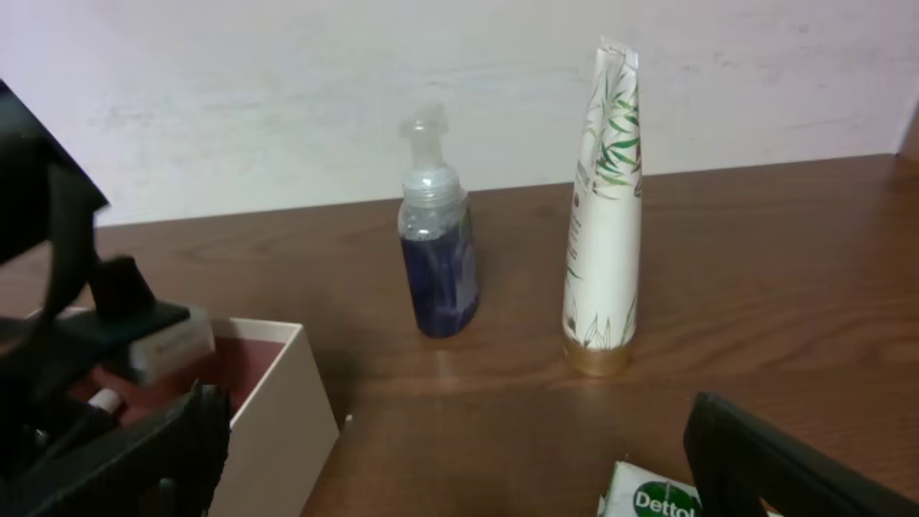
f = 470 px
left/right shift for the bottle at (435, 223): 1.5 centimetres left
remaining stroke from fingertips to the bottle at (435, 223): 23.5 centimetres
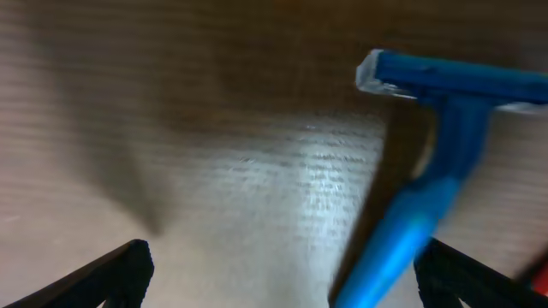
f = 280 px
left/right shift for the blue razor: 4.4 centimetres right
